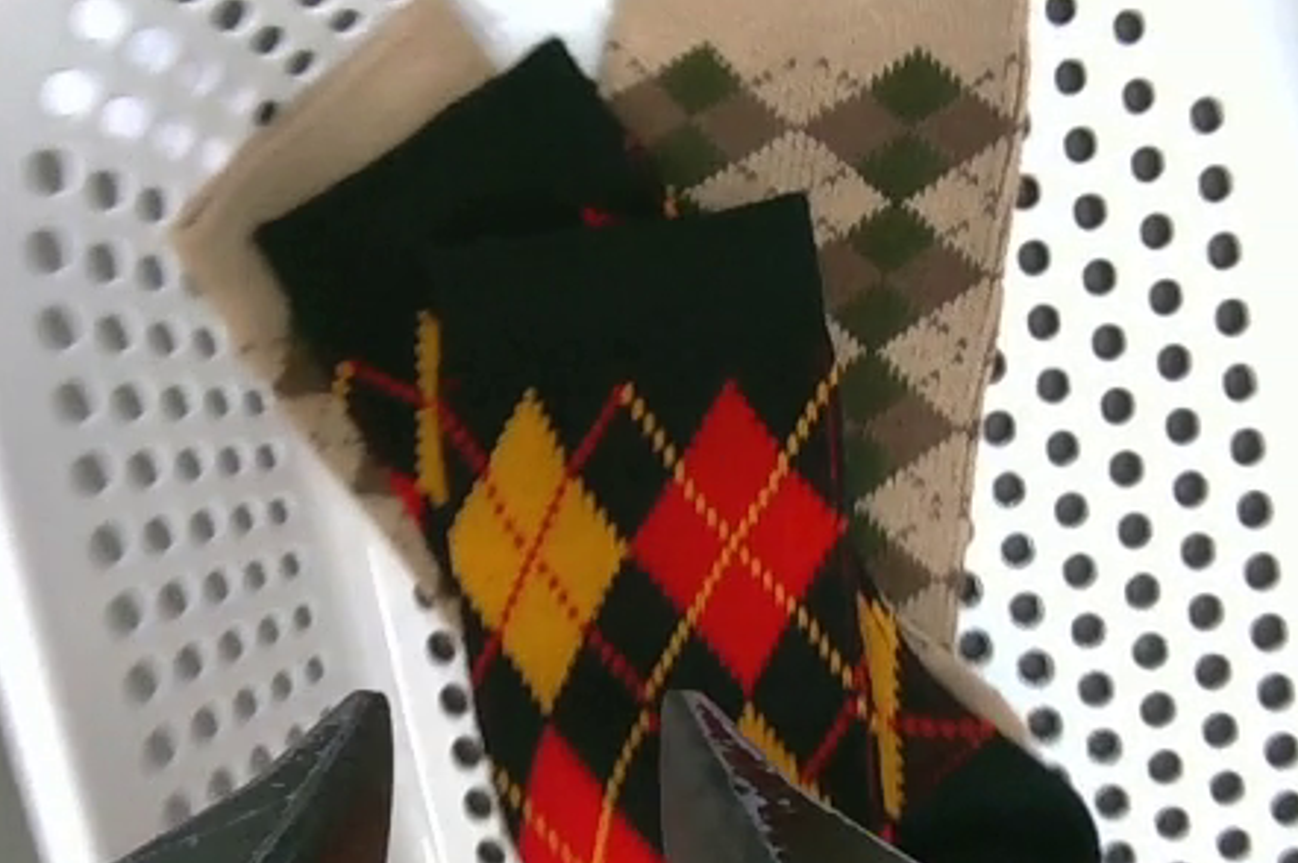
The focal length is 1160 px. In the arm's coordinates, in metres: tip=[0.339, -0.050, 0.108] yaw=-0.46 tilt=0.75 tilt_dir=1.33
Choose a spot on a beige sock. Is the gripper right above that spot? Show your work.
Beige sock: at (879, 139)
Spot straight below the gripper: (600, 611)
Error right in the image ~ 0.047 m
Error up in the image ~ 0.086 m
Image right, in the arm's axes = (cos(yaw), sin(yaw)) = (cos(-0.46), sin(-0.46)) = (0.896, -0.444)
Image up, in the arm's axes = (-sin(yaw), cos(yaw)) = (0.444, 0.896)
Move = error right * image right + error up * image up = 0.047 * (0.896, -0.444) + 0.086 * (0.444, 0.896) = (0.080, 0.056) m
Target = tip + move = (0.339, -0.050) + (0.080, 0.056) = (0.419, 0.006) m
Length of the move = sqrt(0.080**2 + 0.056**2) = 0.098 m
Lined up (within 0.02 m)? 0.098 >= 0.02, so no
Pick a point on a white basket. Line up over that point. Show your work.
White basket: at (115, 432)
Spot straight below the gripper: (600, 611)
Error right in the image ~ -0.072 m
Error up in the image ~ 0.033 m
Image right, in the arm's axes = (cos(yaw), sin(yaw)) = (cos(-0.46), sin(-0.46)) = (0.896, -0.444)
Image up, in the arm's axes = (-sin(yaw), cos(yaw)) = (0.444, 0.896)
Move = error right * image right + error up * image up = -0.072 * (0.896, -0.444) + 0.033 * (0.444, 0.896) = (-0.050, 0.062) m
Target = tip + move = (0.339, -0.050) + (-0.050, 0.062) = (0.289, 0.012) m
Length of the move = sqrt((-0.050)**2 + 0.062**2) = 0.080 m
Lined up already (within 0.02 m)? 0.080 >= 0.02, so no
